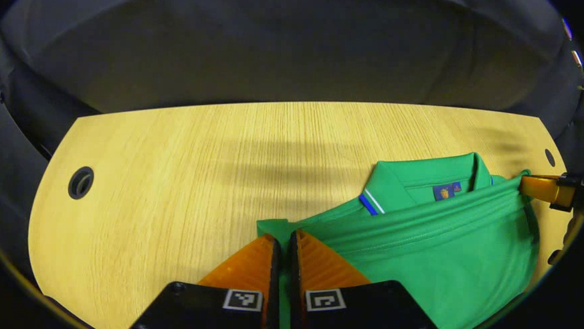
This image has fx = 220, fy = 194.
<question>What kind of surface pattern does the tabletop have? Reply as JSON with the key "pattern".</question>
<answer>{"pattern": "wood grain"}</answer>
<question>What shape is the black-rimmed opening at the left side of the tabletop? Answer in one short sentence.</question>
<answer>It is round, looking slightly oval from this angle.</answer>
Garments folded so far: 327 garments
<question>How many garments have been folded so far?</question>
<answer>327 garments</answer>
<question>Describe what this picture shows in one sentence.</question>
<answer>A gripper with orange fingers holds a green collared shirt over a light wooden table, while another orange gripper holds the shirt at the right.</answer>
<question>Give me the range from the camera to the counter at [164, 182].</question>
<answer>212 millimeters</answer>
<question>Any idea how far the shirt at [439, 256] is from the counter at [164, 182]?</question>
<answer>304 millimeters</answer>
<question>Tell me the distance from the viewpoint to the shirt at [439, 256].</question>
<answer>155 millimeters</answer>
